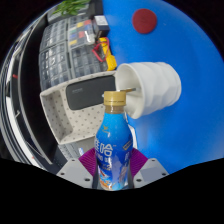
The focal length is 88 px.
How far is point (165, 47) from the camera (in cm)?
10.3
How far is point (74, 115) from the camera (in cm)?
39.9
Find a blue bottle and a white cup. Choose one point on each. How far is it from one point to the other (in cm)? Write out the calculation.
Blue bottle: at (113, 140), depth ≈ 9.0 cm
White cup: at (153, 84), depth ≈ 8.7 cm
Difference in the image plane ≈ 7.6 cm
Depth difference = 9.0 - 8.7 = 0.3 cm
Straight-line distance = sqrt(difference in the image plane^2 + depth difference^2) = sqrt(7.6^2 + 0.3^2) = 7.6 cm
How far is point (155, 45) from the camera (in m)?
0.121
